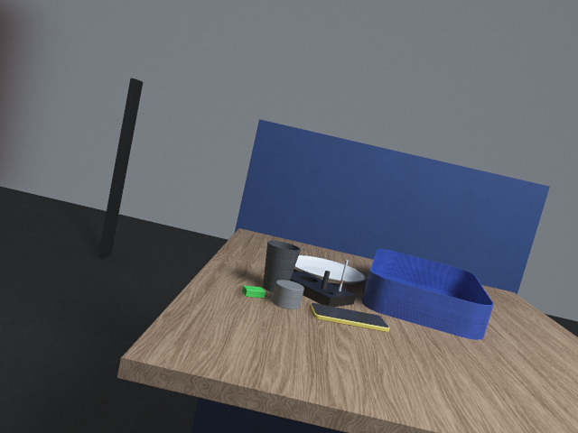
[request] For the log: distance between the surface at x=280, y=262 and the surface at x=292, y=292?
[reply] 8.8 centimeters
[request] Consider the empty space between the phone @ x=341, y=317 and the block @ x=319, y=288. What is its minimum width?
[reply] 1.1 centimeters
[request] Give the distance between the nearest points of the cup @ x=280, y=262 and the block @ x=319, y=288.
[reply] 1.5 centimeters
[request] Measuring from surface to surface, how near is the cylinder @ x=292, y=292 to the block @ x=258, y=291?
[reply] 1.5 centimeters
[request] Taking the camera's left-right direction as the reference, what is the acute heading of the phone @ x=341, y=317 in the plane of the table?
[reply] 6 deg
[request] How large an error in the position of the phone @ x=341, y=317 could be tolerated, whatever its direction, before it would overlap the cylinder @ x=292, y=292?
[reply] 2.0 centimeters
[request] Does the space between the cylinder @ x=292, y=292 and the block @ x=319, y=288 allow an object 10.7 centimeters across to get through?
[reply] No
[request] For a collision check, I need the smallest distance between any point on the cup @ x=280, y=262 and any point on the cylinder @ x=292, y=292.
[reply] 2.9 centimeters
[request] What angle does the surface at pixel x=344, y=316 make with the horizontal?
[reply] 1 deg
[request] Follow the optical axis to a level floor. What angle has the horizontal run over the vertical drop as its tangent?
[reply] 82 deg
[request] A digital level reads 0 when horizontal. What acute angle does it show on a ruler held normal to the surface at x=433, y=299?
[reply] 0 deg
